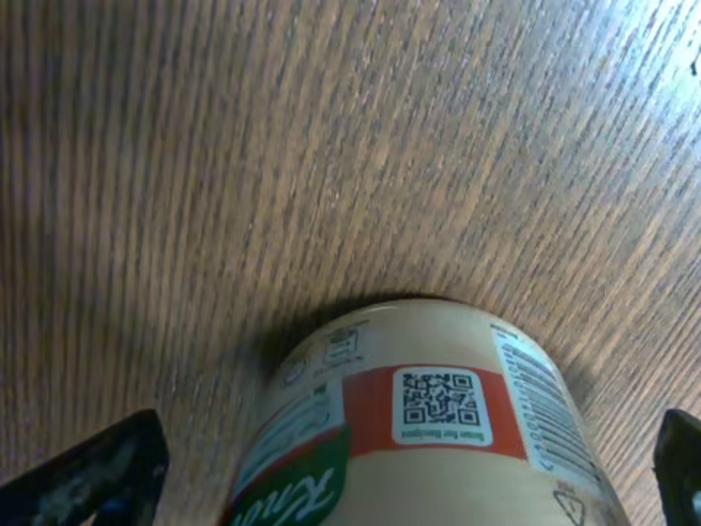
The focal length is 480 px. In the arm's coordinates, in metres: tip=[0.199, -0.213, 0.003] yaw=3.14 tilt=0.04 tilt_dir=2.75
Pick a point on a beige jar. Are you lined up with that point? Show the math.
Beige jar: at (422, 431)
Spot straight below the gripper: (413, 386)
Error right in the picture ≈ 0.000 m
Error up in the picture ≈ 0.026 m (measured in the arm's xy plane; from this camera angle, the point appears below the landing spot)
Picture right, in the arm's axes = (cos(yaw), sin(yaw)) = (cos(3.14), sin(3.14)) = (-1.000, 0.002)
Picture up, in the arm's axes = (-sin(yaw), cos(yaw)) = (-0.002, -1.000)
Move = error right * picture right + error up * picture up = 0.000 * (-1.000, 0.002) + 0.026 * (-0.002, -1.000) = (0.000, -0.026) m
New position = tip + move = (0.199, -0.213) + (0.000, -0.026) = (0.199, -0.239) m
Length of the move = sqrt(0.000^2 + (-0.026)^2) = 0.026 m
Lined up (within 0.02 m)? 0.026 >= 0.02, so no
